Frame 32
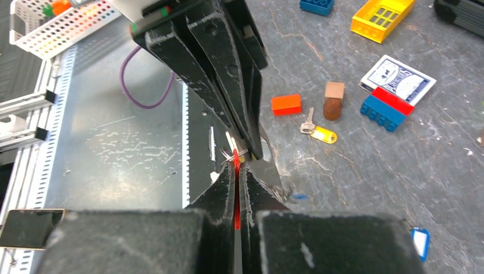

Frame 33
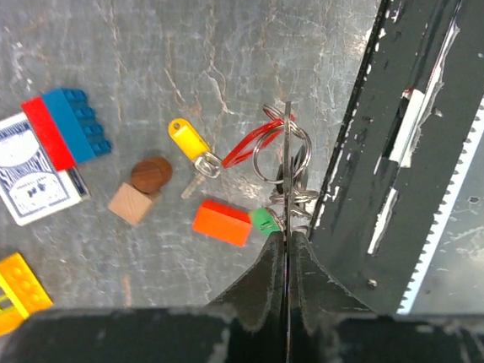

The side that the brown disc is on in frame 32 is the right.
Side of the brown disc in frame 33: left.
